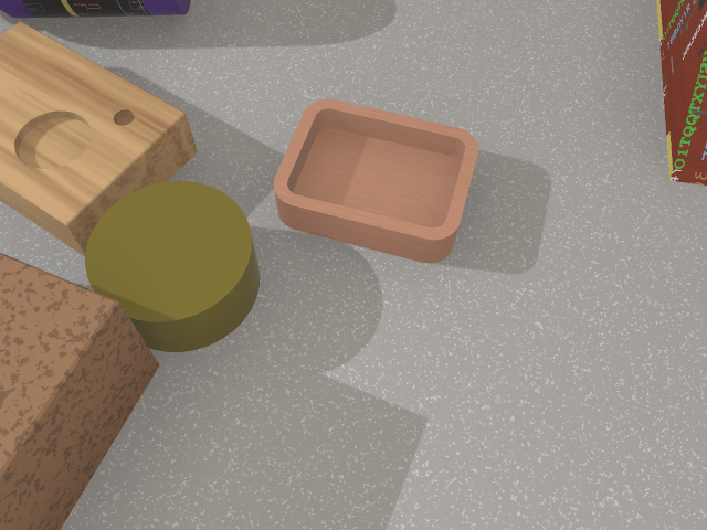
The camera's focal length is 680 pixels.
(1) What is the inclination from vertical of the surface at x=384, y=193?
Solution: 90 deg.
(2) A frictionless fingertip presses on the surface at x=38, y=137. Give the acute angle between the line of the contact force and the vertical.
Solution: 0 deg.
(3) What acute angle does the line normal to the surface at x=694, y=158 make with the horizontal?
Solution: 42 deg.
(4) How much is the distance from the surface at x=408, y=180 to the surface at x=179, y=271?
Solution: 4 in.
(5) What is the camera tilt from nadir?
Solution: 30 deg.
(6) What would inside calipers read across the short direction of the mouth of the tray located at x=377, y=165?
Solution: 2 in.
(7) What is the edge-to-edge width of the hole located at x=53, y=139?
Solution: 1 in.
